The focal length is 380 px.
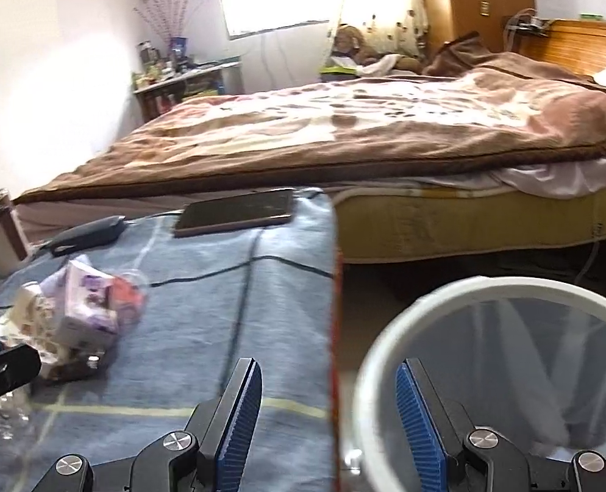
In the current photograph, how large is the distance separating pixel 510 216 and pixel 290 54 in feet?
7.91

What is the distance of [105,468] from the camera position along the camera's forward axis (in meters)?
0.07

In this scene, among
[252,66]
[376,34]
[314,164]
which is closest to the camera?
[314,164]

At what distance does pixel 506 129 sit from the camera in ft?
2.52

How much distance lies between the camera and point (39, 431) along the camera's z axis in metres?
0.22

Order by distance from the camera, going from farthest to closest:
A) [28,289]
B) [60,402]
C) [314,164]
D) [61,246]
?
[314,164] > [61,246] > [28,289] > [60,402]

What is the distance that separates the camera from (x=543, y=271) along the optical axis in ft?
3.20

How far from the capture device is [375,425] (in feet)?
0.64

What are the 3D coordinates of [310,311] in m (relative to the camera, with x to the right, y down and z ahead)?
(0.006, 0.055, 0.314)

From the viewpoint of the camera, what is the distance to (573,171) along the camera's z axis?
0.67m

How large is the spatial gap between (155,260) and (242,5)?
9.082 ft

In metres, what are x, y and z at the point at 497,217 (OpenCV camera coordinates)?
(0.418, -0.067, 0.738)

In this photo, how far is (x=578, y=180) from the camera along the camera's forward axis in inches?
26.30

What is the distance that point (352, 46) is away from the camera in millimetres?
2389

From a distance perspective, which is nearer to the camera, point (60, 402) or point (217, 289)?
point (60, 402)

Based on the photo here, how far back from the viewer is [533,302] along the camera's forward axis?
27.1 centimetres

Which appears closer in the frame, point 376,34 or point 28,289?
point 28,289

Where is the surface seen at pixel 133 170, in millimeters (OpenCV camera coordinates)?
(-429, -197, 878)

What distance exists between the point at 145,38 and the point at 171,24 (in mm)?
230

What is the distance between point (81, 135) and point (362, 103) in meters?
1.61

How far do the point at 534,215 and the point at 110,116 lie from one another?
2.41m

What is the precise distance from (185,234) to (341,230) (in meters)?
0.42
